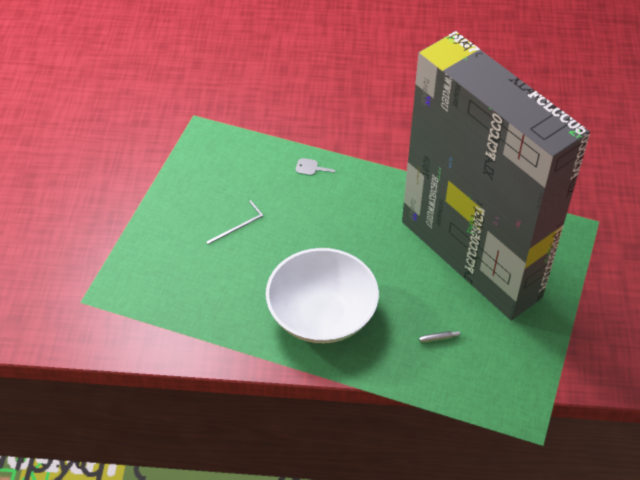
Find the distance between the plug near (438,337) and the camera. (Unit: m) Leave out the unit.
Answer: 1.25
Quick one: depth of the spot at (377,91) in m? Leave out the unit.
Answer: 1.51
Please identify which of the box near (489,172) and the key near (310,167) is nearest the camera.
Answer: box
